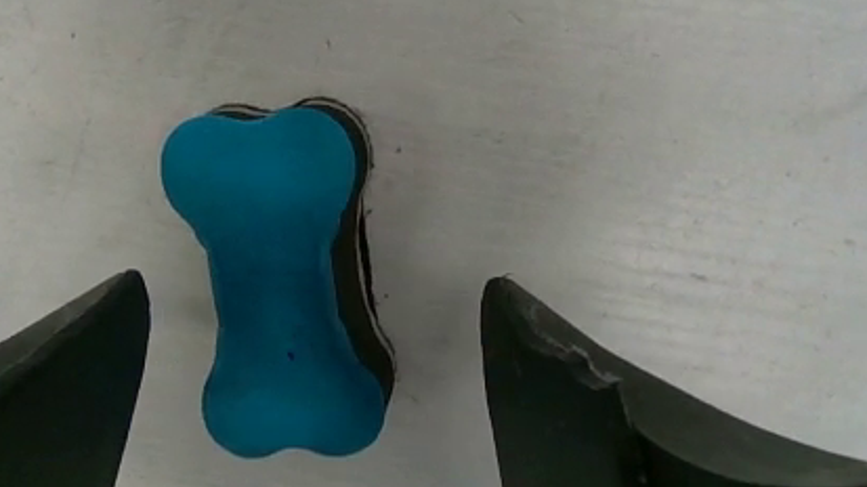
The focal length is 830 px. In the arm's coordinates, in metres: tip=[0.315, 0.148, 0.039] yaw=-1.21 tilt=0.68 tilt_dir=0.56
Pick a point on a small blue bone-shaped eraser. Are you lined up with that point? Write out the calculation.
Small blue bone-shaped eraser: at (265, 183)
Where the gripper would land, going straight down: (324, 278)
Gap right in the image ≈ -0.010 m
Gap up in the image ≈ 0.018 m
Image right, in the arm's axes = (cos(yaw), sin(yaw)) = (cos(-1.21), sin(-1.21)) = (0.353, -0.936)
Image up, in the arm's axes = (-sin(yaw), cos(yaw)) = (0.936, 0.353)
Move = gap right × image right + gap up × image up = -0.010 × (0.353, -0.936) + 0.018 × (0.936, 0.353) = (0.013, 0.016) m
New position = tip + move = (0.315, 0.148) + (0.013, 0.016) = (0.328, 0.164) m
Length of the move = √(0.013² + 0.016²) = 0.021 m
Lined up (within 0.02 m)? 0.021 ≥ 0.02, so no
